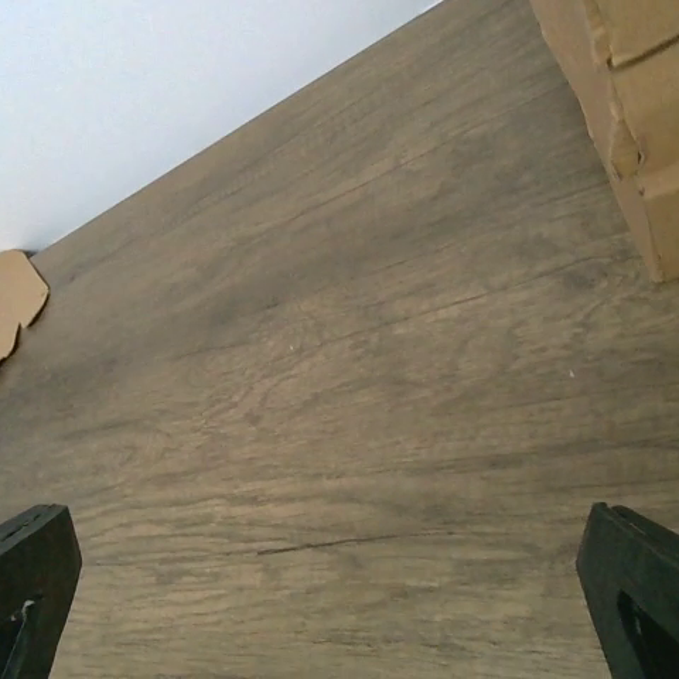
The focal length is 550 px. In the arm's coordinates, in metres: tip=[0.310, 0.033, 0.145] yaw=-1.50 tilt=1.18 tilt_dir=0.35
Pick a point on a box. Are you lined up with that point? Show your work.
Box: pixel (672, 78)
Spot straight below the gripper: (549, 647)
Offset right in the picture ≈ 0.090 m
Offset up in the picture ≈ 0.123 m
Picture right, in the arm's axes = (cos(yaw), sin(yaw)) = (cos(-1.50), sin(-1.50)) = (0.071, -0.997)
Picture up, in the arm's axes = (-sin(yaw), cos(yaw)) = (0.997, 0.071)
Move = offset right · picture right + offset up · picture up = 0.090 · (0.071, -0.997) + 0.123 · (0.997, 0.071) = (0.129, -0.081) m
Target = tip + move = (0.310, 0.033) + (0.129, -0.081) = (0.439, -0.048) m
Distance to move = √(0.129² + (-0.081)²) = 0.152 m
Lined up (within 0.02 m)? 0.152 ≥ 0.02, so no
